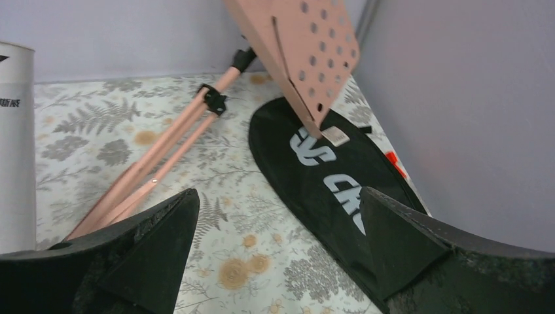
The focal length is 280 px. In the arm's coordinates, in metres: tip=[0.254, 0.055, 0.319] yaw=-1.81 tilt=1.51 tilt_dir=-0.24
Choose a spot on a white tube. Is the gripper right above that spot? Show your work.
White tube: pixel (17, 180)
Going straight down, the gripper lands at: (260, 304)
Gap right in the image ≈ -0.195 m
Gap up in the image ≈ 0.041 m
Image right, in the arm's axes = (cos(yaw), sin(yaw)) = (cos(-1.81), sin(-1.81)) = (-0.237, -0.972)
Image up, in the arm's axes = (-sin(yaw), cos(yaw)) = (0.972, -0.237)
Move = gap right × image right + gap up × image up = -0.195 × (-0.237, -0.972) + 0.041 × (0.972, -0.237) = (0.086, 0.180) m
New position = tip + move = (0.254, 0.055) + (0.086, 0.180) = (0.340, 0.235) m
Distance to move = √(0.086² + 0.180²) = 0.199 m
Lined up (within 0.02 m)? 0.199 ≥ 0.02, so no
